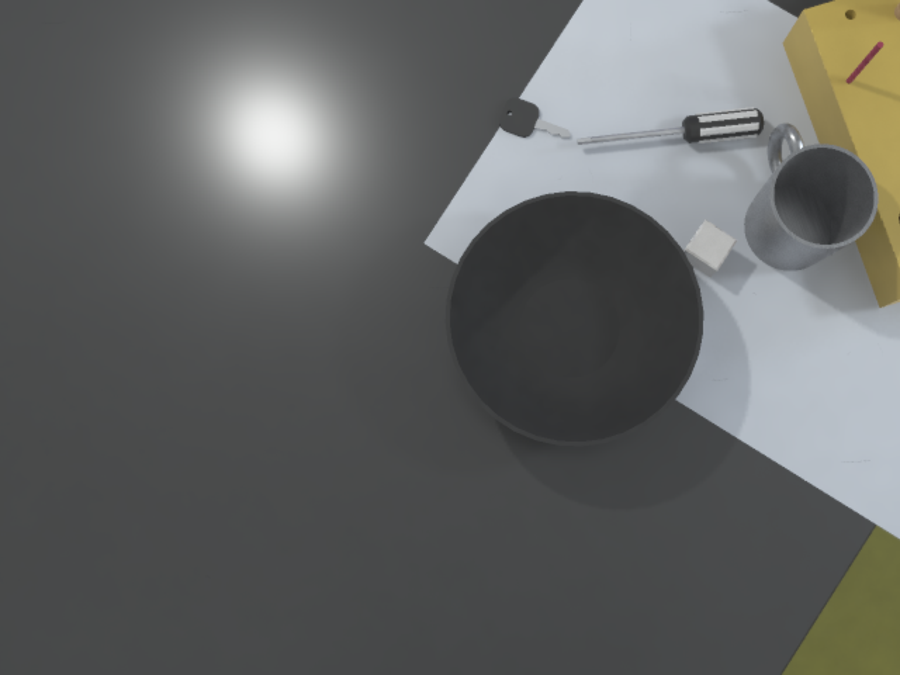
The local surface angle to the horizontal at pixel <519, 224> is 64°.
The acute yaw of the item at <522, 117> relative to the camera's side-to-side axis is 22°.
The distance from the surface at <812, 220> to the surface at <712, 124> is 0.10 m.
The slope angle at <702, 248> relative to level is 1°.
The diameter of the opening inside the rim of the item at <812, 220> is 0.07 m.
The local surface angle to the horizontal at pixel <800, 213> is 0°.
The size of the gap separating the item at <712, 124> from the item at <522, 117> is 0.01 m.
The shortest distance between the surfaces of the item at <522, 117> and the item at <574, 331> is 0.07 m.
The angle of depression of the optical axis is 81°.
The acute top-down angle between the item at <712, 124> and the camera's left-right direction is 6°.
